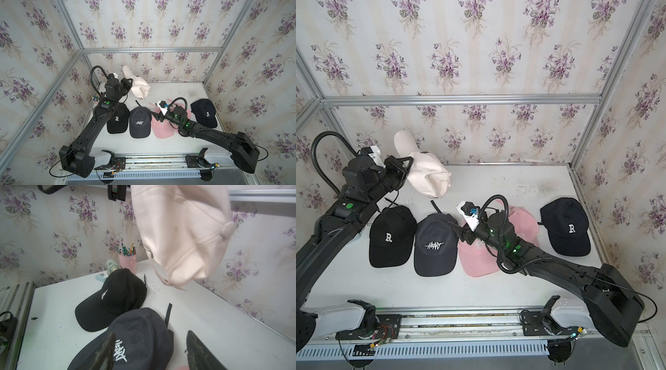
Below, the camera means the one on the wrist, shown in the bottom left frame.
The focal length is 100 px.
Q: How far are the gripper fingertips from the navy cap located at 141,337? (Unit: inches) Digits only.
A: 7.8
